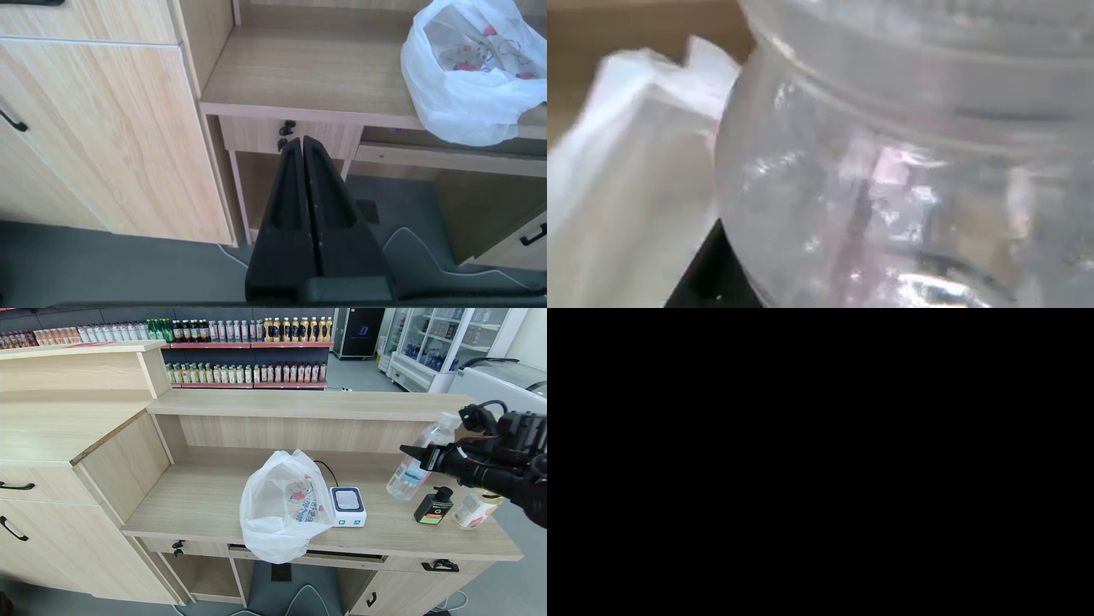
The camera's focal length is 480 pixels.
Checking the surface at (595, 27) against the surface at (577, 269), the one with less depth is the surface at (577, 269).
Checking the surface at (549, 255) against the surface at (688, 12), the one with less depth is the surface at (549, 255).
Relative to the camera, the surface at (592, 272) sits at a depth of 17.3 in.
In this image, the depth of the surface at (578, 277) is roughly 17.2 in.
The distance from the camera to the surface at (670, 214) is 18.7 in.
